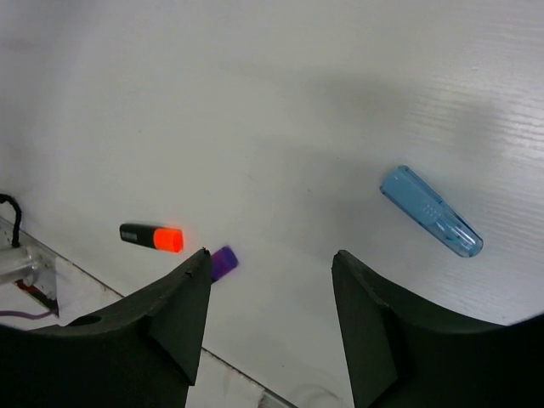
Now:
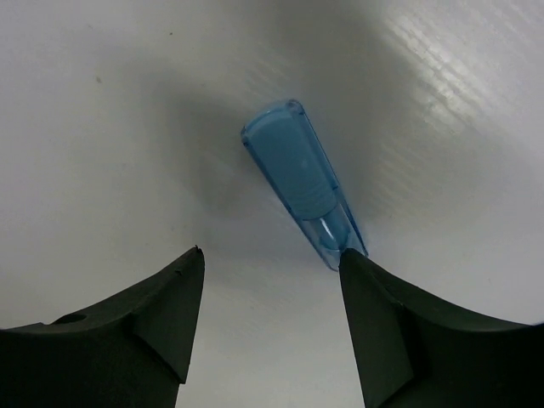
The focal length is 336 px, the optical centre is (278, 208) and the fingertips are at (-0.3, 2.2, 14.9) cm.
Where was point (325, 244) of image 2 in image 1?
[448, 238]
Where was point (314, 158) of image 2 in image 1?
[422, 190]
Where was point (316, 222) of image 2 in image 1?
[435, 225]
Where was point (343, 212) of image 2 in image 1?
[452, 215]
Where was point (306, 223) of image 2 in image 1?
[430, 226]
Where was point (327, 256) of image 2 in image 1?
[452, 246]
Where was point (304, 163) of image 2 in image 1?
[416, 193]
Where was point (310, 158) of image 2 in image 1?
[419, 190]
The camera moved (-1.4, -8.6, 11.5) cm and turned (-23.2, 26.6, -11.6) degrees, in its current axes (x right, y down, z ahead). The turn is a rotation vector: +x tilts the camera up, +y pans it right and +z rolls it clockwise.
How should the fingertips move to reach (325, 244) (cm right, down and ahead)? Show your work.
In image 1: (448, 238)
Lens distortion: small
Corrected for the turn = (448, 238) rotated by (23.2, -26.6, 11.6) degrees = (286, 117)
Disparity in y = 117 - 244 = -127 px
Pixels from centre = 117 - 208 = -91 px
Depth = (focal length × move down - pixels from centre × move ahead) / disparity = (336 × (-8.6) - (-91) × 11.5) / (-127) = (-2889.6 - (-1046.5)) / (-127) = -1843.1 / (-127) = 14.5 cm
Right of the camera = (x - centre x) × depth / focal length = (325 - 278) × 14.5 / 336 = 2.0 cm
Down from the camera = (y - centre y) × depth / focal length = (244 - 208) × 14.5 / 336 = 1.6 cm
From the fingertips = (right, down, depth) - fingertips = (2.0, 1.6, 14.5) - (-0.3, 2.2, 14.9) = (2.3, -0.6, -0.4) cm
Between the fingers? maybe
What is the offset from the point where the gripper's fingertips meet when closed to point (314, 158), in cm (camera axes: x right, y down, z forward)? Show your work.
In image 1: (422, 190)
Lens distortion: small
Corrected for the turn = (422, 190) rotated by (23.2, -26.6, 11.6) degrees = (277, 64)
Disparity in y = 64 - 158 = -94 px
Pixels from centre = 64 - 208 = -144 px
Depth = (focal length × move down - pixels from centre × move ahead) / disparity = (336 × (-8.6) - (-144) × 11.5) / (-94) = (-2889.6 - (-1656)) / (-94) = -1233.6 / (-94) = 13.1 cm
Right of the camera = (x - centre x) × depth / focal length = (314 - 278) × 13.1 / 336 = 1.4 cm
Down from the camera = (y - centre y) × depth / focal length = (158 - 208) × 13.1 / 336 = -1.9 cm
From the fingertips = (right, down, depth) - fingertips = (1.4, -1.9, 13.1) - (-0.3, 2.2, 14.9) = (1.7, -4.1, -1.8) cm
Between the fingers? no
